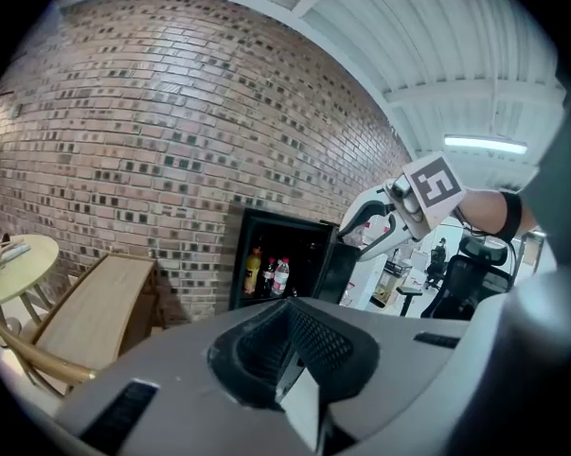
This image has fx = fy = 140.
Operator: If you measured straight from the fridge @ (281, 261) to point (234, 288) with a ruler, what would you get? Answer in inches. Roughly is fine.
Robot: Close to 11 in.
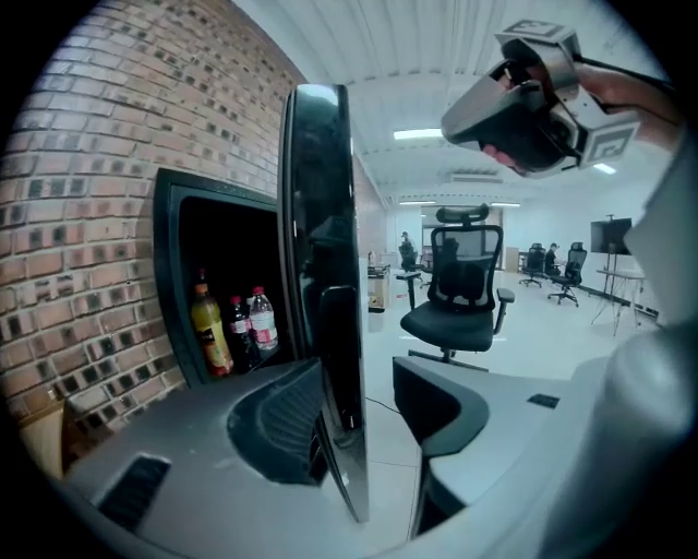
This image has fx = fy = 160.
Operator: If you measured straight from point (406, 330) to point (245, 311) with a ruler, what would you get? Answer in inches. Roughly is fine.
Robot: Close to 32 in.
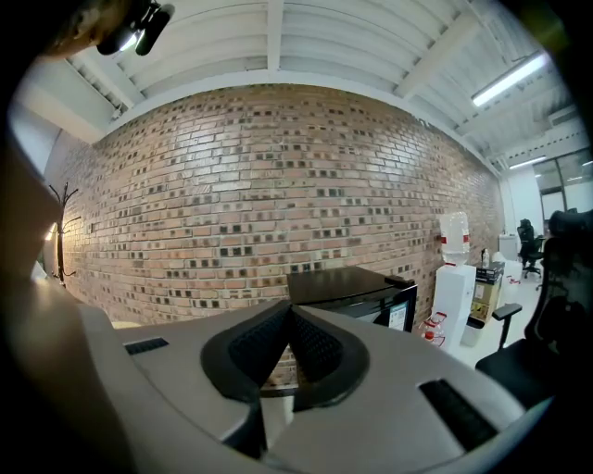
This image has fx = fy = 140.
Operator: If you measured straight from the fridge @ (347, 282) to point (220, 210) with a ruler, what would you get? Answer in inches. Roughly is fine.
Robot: Close to 28 in.
